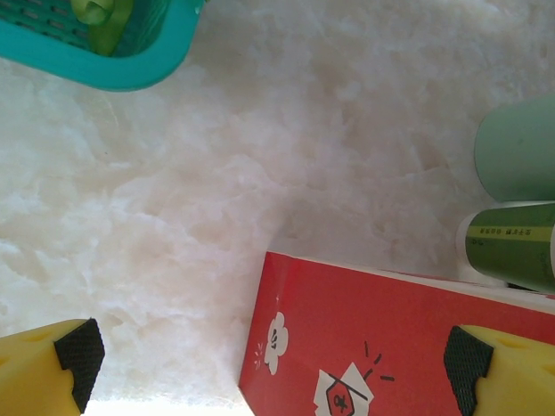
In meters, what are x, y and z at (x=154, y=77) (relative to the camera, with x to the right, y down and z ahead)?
(-0.053, -0.057, 0.151)

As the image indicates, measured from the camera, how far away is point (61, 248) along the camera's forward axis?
0.747ft

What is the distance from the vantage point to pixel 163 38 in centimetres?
15.2

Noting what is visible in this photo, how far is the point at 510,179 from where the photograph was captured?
0.336 metres

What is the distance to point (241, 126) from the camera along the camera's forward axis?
0.273m

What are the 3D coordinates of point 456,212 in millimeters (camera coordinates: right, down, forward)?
(178, 5, 350)

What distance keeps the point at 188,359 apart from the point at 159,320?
37 millimetres

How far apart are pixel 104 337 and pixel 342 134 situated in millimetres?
242

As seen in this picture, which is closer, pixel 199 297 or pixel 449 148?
pixel 199 297

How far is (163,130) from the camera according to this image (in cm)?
25.2

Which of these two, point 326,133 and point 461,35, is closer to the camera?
point 326,133

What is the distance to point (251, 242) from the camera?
0.901 ft

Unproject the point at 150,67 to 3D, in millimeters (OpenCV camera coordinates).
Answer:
(-55, -61, 150)

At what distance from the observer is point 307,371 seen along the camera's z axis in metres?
0.186

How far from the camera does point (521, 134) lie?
0.318 m

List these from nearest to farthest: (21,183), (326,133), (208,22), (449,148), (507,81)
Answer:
(21,183), (208,22), (326,133), (449,148), (507,81)

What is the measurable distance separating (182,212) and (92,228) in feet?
0.200

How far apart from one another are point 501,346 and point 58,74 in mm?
173

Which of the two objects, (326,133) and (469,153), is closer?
(326,133)

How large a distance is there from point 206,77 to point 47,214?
0.479ft

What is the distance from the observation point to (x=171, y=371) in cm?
25.1

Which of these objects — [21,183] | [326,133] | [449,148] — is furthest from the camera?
[449,148]

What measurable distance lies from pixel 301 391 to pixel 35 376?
0.149m
